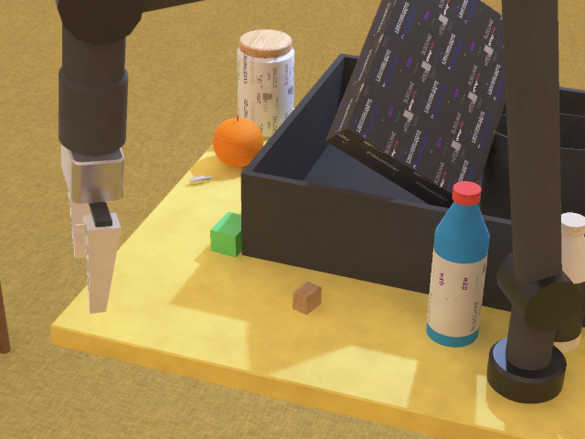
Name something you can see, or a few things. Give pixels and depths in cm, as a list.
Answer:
- box [425, 95]: 138.3 cm
- jar [265, 79]: 166.7 cm

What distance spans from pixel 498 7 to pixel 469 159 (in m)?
3.33

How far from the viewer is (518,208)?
1.10m

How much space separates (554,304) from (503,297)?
0.655ft

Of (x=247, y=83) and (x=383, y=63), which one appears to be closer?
(x=383, y=63)

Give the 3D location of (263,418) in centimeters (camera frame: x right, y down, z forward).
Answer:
(-6.3, 43.3, 244.6)

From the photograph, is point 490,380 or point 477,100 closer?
point 490,380

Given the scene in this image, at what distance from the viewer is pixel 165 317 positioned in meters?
1.33

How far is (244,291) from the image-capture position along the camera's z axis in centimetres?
137.8

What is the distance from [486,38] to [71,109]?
720 mm

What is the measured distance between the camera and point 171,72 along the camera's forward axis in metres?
3.99

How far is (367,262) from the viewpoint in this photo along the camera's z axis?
4.540ft

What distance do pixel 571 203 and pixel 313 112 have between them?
1.315ft

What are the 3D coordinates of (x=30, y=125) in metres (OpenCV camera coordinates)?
(-0.846, -0.303, 3.628)

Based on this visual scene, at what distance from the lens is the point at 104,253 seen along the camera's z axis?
0.93m

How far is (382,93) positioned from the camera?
1353mm

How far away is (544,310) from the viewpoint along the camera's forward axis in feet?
3.75

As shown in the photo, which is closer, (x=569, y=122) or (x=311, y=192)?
(x=311, y=192)
